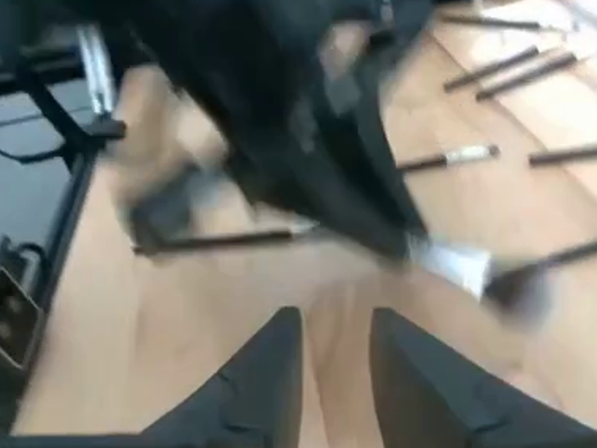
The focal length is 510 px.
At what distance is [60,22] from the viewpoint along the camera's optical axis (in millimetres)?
198

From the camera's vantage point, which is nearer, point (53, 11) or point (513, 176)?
point (53, 11)

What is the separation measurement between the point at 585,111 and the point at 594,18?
0.629 ft

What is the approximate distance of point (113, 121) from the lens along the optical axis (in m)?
0.484

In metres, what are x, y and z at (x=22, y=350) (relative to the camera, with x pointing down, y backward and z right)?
(0.065, -0.259, -0.142)

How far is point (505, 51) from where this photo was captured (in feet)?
1.583

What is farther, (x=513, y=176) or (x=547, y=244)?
(x=513, y=176)

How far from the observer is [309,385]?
0.237 m

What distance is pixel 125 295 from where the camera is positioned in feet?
0.997

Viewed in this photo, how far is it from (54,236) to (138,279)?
0.093 metres

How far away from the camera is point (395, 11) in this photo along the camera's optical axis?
246 millimetres

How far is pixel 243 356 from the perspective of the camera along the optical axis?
0.079m

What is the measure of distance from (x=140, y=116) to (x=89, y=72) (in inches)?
3.37

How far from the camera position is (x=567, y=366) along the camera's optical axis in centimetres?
22.5

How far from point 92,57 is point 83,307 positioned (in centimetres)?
32.7

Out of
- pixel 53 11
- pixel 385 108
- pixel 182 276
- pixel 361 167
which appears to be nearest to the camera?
pixel 53 11

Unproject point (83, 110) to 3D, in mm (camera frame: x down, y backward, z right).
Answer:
(-118, -534, -224)

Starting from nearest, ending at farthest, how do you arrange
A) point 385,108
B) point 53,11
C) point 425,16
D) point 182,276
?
point 53,11
point 425,16
point 182,276
point 385,108

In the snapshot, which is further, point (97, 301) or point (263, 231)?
point (263, 231)

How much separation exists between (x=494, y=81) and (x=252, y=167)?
305 millimetres

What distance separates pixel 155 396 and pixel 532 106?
339 mm

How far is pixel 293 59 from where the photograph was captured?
213mm

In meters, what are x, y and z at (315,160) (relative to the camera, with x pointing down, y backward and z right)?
(-0.027, -0.220, 0.007)
